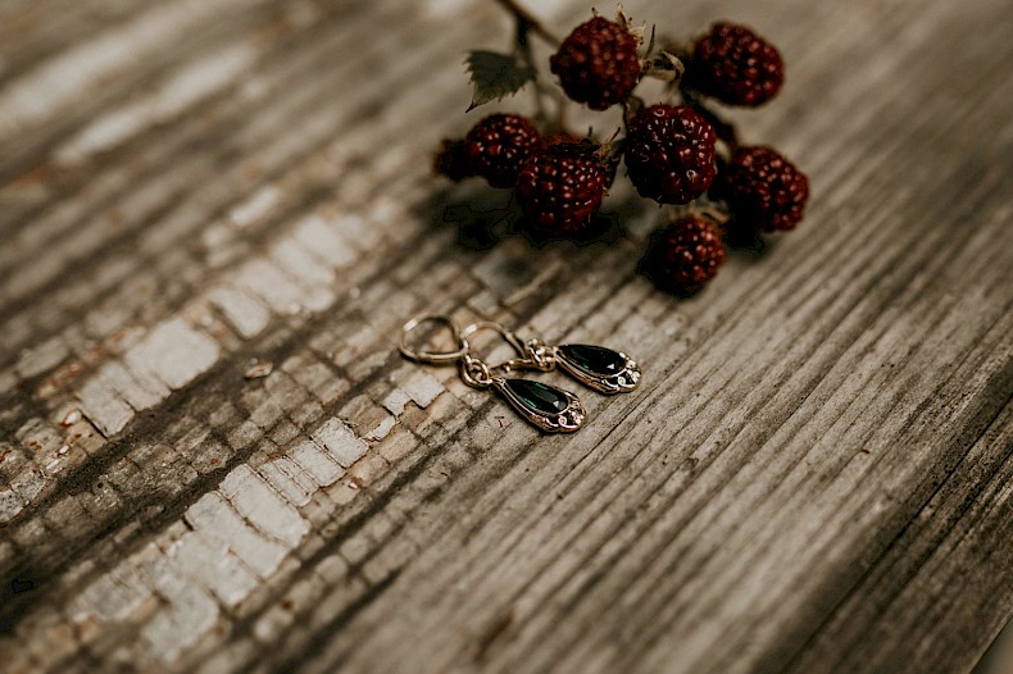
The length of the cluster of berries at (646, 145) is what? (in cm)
about 7.2 cm
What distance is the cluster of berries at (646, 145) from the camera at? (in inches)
about 8.5 in
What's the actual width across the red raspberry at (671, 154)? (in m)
about 0.018 m
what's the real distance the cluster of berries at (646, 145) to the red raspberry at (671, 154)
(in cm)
about 0.5 cm
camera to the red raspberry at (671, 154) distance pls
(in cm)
about 21.4 cm
